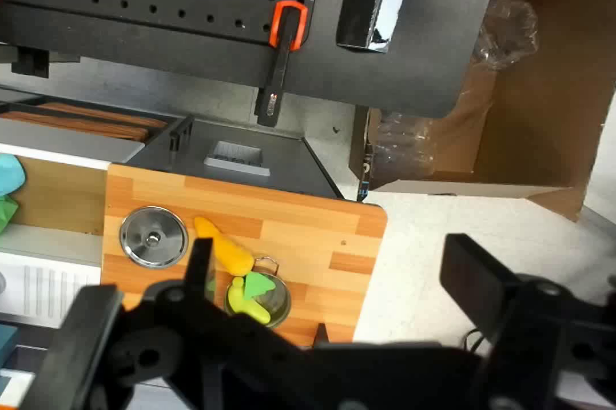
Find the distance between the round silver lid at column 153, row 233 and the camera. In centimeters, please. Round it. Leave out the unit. 59
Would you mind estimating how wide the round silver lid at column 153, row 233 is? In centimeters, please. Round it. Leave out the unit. 9
